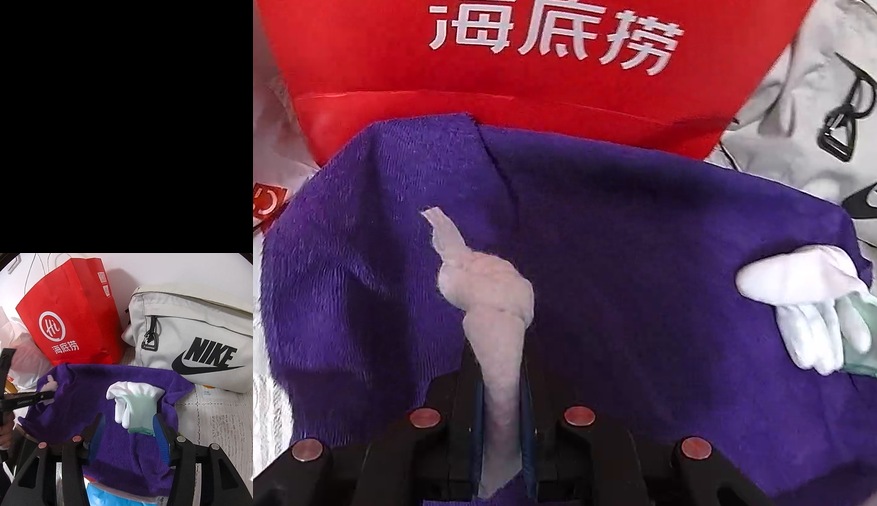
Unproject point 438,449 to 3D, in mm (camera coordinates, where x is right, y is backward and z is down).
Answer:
(-25, -70, 43)

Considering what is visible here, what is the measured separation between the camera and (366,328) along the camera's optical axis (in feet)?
0.383

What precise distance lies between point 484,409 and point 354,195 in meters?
0.094

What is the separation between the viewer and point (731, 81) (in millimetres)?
154

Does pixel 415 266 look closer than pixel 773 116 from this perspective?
Yes

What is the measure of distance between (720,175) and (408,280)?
6.71 inches

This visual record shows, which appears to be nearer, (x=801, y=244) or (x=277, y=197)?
(x=277, y=197)

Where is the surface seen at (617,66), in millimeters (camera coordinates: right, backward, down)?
(24, -141, -76)

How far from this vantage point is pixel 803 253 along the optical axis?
18.2 cm

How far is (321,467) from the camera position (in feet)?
0.178

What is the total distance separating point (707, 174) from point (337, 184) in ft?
0.592

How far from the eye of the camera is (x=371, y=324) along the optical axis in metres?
0.121

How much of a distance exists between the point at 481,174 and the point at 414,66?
0.055m

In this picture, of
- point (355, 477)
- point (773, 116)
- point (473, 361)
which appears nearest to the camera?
point (355, 477)

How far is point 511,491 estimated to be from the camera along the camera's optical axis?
0.126 meters

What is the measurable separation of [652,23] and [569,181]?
0.282 feet

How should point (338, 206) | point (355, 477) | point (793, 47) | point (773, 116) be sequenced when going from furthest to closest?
point (773, 116)
point (793, 47)
point (338, 206)
point (355, 477)

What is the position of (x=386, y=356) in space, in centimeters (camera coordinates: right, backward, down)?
(-6.5, -12.5, 3.9)

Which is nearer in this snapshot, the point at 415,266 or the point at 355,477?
the point at 355,477

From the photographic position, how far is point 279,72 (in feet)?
0.399

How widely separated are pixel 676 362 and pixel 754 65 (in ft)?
0.476

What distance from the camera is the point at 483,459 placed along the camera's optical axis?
0.298 feet

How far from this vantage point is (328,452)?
59 mm
